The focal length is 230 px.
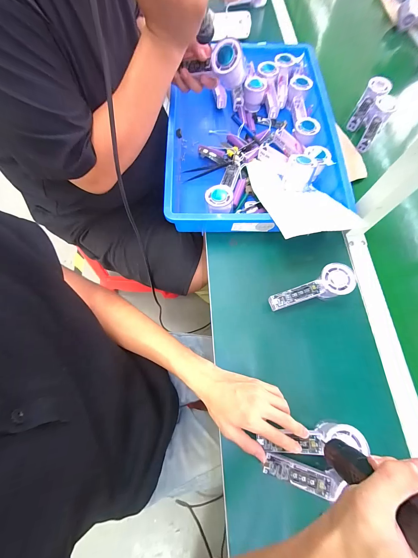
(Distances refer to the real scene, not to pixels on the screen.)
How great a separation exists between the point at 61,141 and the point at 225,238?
0.332 m

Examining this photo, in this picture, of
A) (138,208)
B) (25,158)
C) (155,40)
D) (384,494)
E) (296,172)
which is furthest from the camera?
(138,208)

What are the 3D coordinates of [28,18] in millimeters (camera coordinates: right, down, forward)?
(-222, -321, 289)

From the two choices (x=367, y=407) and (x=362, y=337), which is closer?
(x=367, y=407)

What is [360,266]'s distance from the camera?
0.501 m

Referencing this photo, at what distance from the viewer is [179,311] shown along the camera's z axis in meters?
1.236

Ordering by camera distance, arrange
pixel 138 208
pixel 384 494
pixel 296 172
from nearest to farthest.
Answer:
pixel 384 494, pixel 296 172, pixel 138 208

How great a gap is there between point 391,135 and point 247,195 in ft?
3.008

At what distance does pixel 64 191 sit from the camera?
51.1cm

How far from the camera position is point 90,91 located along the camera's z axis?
15.65 inches

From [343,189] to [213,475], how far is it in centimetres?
65.3

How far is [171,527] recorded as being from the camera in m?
0.921

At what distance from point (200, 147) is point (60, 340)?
0.508 meters

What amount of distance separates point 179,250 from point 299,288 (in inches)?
10.81

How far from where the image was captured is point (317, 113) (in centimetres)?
59.1

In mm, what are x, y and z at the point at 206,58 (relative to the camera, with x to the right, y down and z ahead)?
(-4, -439, 468)

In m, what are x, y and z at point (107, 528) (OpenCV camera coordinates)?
(-0.428, 1.046, 0.987)

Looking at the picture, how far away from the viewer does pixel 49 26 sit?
0.313 m

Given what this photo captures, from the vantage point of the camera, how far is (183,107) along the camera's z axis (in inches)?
26.33

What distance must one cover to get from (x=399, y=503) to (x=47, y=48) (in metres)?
0.599

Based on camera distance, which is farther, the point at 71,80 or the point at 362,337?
the point at 362,337

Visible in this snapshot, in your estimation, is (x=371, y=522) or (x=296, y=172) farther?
(x=296, y=172)

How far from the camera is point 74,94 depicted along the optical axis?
1.160ft
